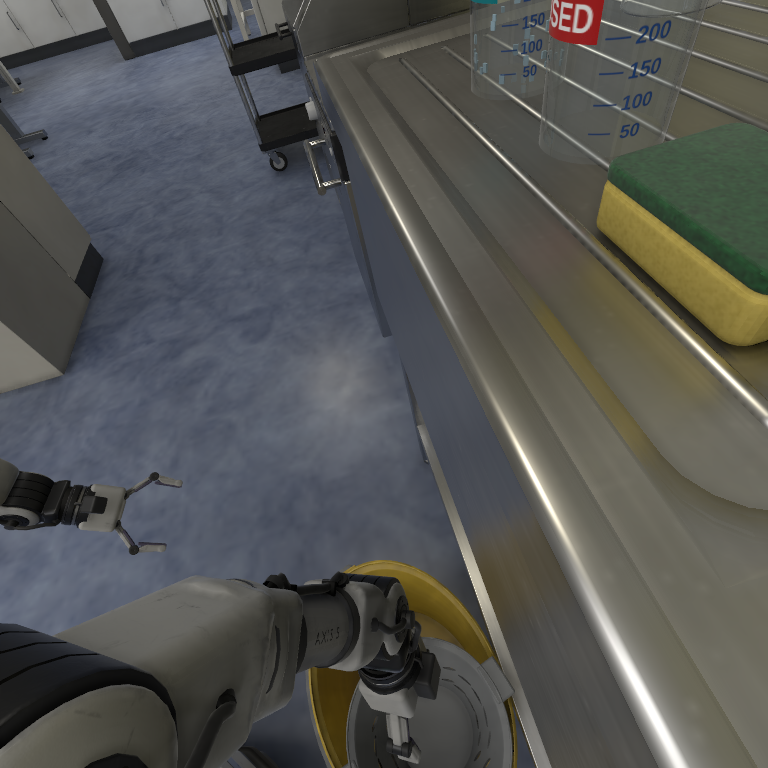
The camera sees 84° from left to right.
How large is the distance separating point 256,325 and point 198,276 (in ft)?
1.685

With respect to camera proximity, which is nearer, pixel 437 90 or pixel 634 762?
pixel 634 762

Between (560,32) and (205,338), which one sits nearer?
(560,32)

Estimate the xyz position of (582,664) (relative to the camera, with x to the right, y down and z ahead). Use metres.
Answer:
(0.059, 0.083, 0.126)

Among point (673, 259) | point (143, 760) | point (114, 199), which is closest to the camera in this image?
point (143, 760)

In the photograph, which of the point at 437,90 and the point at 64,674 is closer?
the point at 64,674

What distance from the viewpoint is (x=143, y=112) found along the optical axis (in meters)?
3.643

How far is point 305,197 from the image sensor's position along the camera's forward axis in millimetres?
2185

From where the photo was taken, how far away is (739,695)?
95 millimetres

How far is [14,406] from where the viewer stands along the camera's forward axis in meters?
1.579

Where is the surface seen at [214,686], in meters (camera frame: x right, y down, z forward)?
(-0.074, 0.133, 0.187)

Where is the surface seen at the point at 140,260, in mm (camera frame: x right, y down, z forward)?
(-1189, -603, 2084)

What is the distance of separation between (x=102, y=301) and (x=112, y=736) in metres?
2.191

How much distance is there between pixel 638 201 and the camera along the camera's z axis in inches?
6.92

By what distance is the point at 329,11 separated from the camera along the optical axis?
1196mm

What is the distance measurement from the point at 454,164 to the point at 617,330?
170mm

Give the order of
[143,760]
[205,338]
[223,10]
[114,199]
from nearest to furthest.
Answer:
[143,760]
[205,338]
[114,199]
[223,10]

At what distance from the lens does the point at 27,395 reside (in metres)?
1.605

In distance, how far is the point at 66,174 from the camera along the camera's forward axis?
3.027 metres

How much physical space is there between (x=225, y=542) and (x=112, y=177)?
112.13 inches

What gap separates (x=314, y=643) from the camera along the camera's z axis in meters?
0.282

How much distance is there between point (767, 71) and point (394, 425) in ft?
3.376

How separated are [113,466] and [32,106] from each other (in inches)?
210.35
